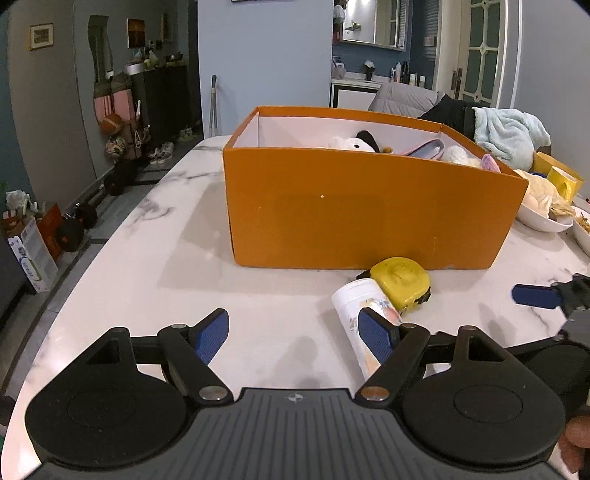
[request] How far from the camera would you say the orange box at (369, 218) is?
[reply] Around 0.228 m.
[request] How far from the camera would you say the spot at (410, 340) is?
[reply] Around 0.087 m.
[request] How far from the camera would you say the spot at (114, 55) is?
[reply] Around 1.809 m.
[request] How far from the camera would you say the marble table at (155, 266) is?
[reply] Around 0.264 m.
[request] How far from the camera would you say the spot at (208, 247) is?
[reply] Around 0.290 m.
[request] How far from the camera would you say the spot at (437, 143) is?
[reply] Around 0.260 m.
